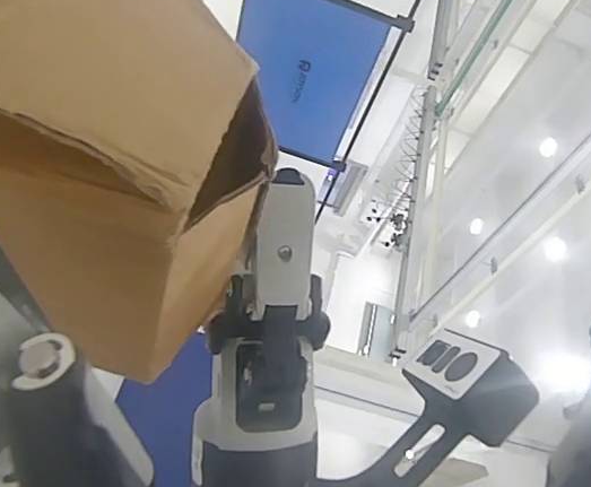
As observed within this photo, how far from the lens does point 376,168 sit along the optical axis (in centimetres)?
671.3

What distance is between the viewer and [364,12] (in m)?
3.222

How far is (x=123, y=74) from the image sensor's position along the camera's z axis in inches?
5.20

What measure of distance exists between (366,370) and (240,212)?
6.739m

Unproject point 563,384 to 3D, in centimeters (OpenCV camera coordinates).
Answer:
(302.1, 160.7, 589.5)

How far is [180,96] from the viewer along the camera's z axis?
140mm

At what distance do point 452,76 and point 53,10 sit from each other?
672.9 centimetres

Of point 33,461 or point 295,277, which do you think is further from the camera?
point 295,277

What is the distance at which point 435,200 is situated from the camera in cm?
666.0

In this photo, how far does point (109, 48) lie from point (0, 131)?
0.032 m

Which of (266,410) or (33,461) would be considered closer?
(33,461)

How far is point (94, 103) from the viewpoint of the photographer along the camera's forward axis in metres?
0.124

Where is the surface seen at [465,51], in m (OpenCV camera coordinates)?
(1.967, -2.238, 6.044)

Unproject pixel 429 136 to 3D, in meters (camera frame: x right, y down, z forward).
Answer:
(1.642, -1.312, 6.463)

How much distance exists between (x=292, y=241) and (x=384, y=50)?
3503mm

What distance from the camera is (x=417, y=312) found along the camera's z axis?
283.26 inches

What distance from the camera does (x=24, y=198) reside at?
13.3 centimetres

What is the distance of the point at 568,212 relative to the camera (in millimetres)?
5367

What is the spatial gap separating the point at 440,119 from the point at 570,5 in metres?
1.916

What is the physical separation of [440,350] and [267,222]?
5.31 inches
